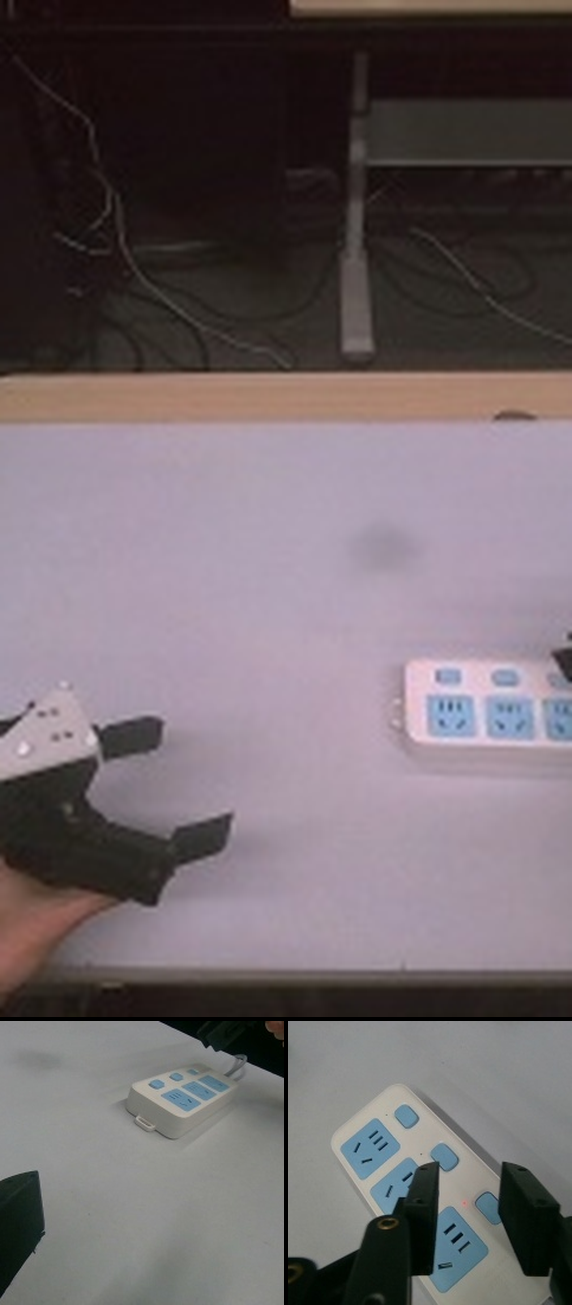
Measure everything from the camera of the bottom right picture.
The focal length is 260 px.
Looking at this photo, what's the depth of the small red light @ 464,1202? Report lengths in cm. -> Looks like 14.6 cm.
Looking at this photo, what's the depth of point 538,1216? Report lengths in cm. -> Looks like 7.1 cm.
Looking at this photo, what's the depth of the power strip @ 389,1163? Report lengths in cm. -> Looks like 16.9 cm.
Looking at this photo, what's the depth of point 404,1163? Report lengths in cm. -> Looks like 16.6 cm.
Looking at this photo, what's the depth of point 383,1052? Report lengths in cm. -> Looks like 24.8 cm.
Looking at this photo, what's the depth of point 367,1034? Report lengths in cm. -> Looks like 26.3 cm.
